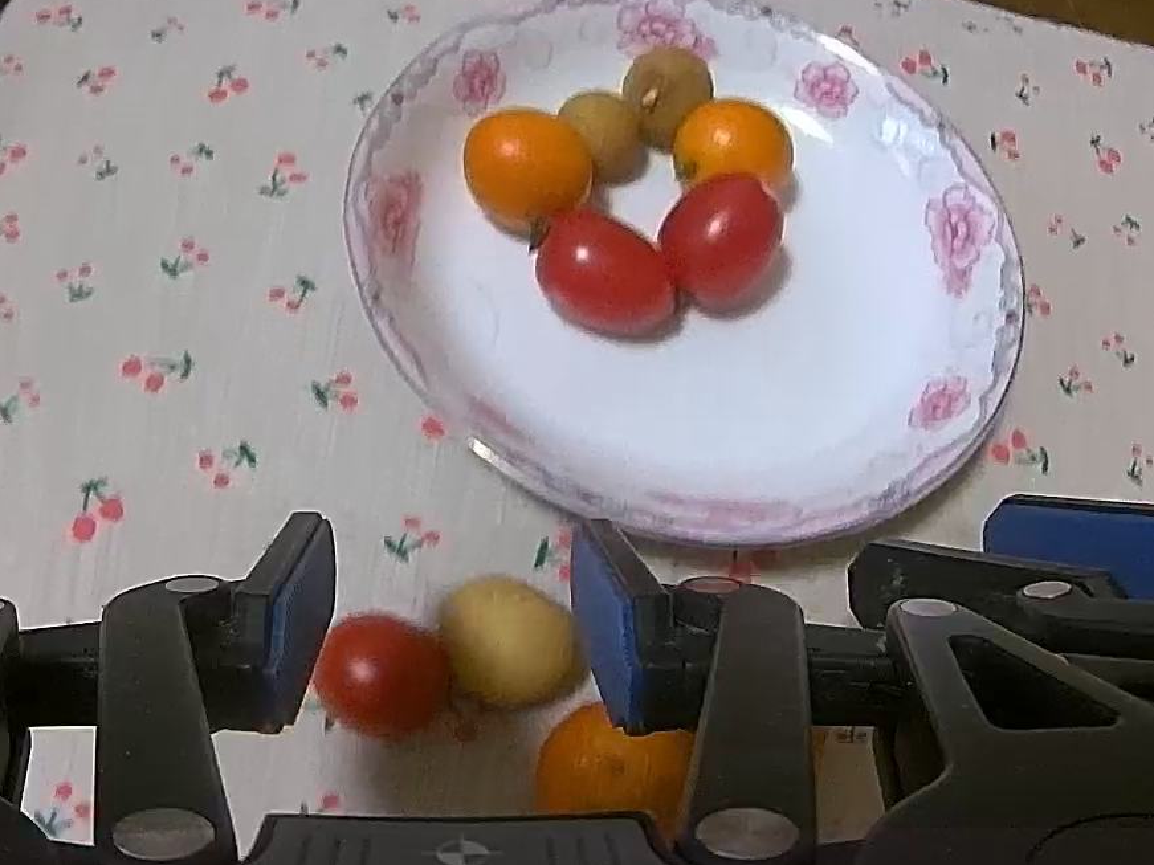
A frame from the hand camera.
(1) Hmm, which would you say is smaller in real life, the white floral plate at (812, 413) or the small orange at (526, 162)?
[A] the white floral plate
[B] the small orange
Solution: [B]
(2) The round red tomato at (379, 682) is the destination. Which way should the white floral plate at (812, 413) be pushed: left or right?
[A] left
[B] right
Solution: [A]
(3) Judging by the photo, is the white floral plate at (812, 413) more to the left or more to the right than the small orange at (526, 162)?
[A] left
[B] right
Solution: [B]
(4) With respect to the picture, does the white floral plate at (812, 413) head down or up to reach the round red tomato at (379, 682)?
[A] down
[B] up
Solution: [A]
